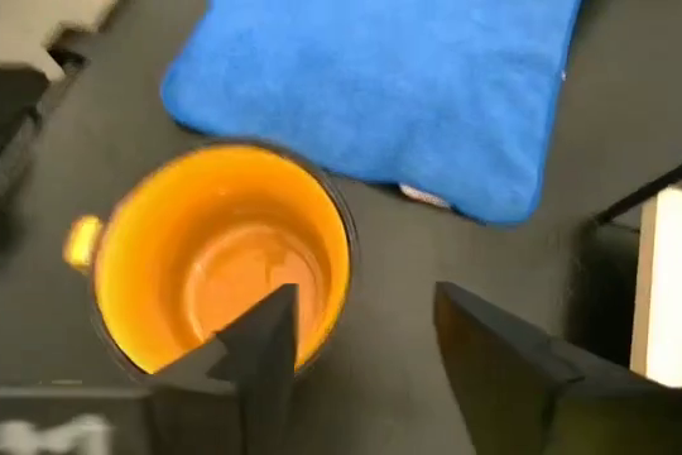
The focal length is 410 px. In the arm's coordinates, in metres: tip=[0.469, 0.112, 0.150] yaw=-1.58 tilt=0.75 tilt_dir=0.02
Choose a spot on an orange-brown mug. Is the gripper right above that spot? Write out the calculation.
Orange-brown mug: at (224, 258)
Going straight down, the gripper lands at: (351, 352)
Error right in the image: about -0.075 m
Error up in the image: about 0.053 m
Image right, in the arm's axes = (cos(yaw), sin(yaw)) = (cos(-1.58), sin(-1.58)) = (-0.009, -1.000)
Image up, in the arm's axes = (-sin(yaw), cos(yaw)) = (1.000, -0.009)
Move = error right * image right + error up * image up = -0.075 * (-0.009, -1.000) + 0.053 * (1.000, -0.009) = (0.054, 0.075) m
Target = tip + move = (0.469, 0.112) + (0.054, 0.075) = (0.523, 0.187) m
Length of the move = sqrt(0.054^2 + 0.075^2) = 0.092 m
Lined up (within 0.02 m)? 0.092 >= 0.02, so no
